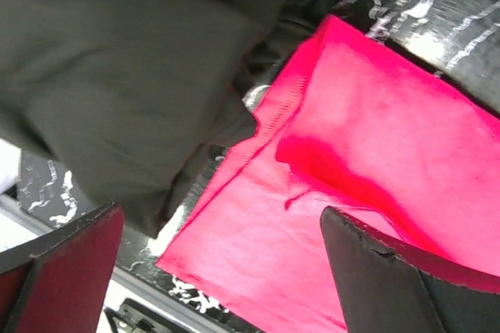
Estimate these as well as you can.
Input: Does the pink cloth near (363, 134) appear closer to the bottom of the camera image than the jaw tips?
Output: no
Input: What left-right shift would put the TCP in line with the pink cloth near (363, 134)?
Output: right: 0.084 metres
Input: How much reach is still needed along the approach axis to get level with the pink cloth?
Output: 0.069 metres
